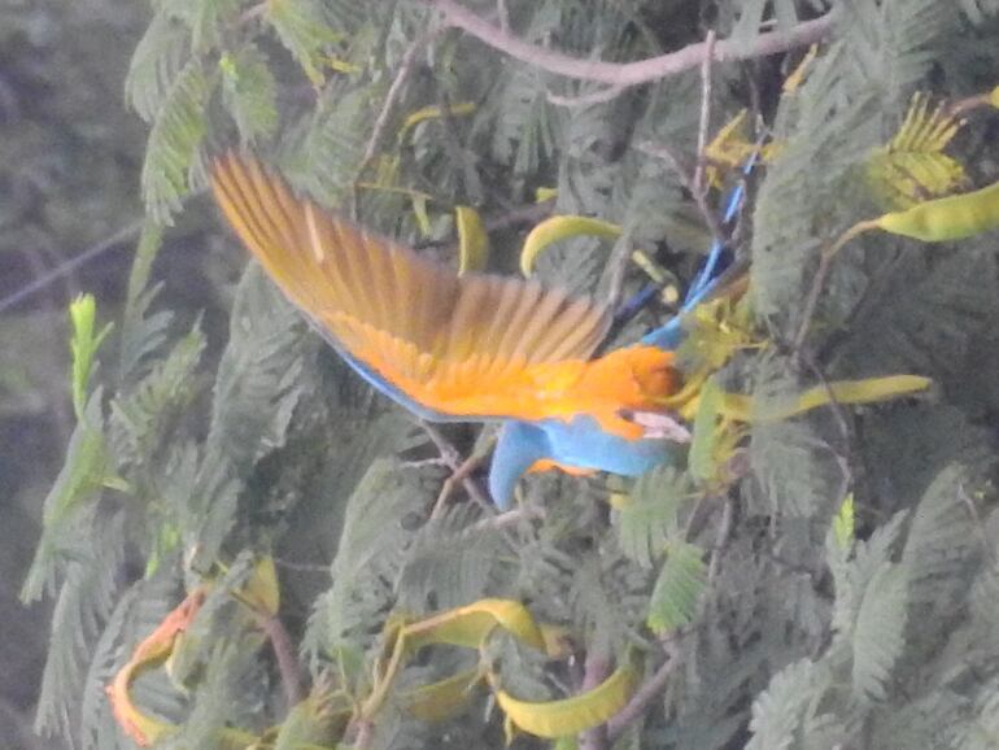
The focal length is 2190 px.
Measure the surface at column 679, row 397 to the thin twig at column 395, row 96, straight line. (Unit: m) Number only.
0.57
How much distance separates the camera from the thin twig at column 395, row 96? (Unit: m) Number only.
2.25
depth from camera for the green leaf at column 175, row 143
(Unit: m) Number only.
2.22
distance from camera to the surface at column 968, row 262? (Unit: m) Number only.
1.96
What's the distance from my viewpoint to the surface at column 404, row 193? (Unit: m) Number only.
2.33
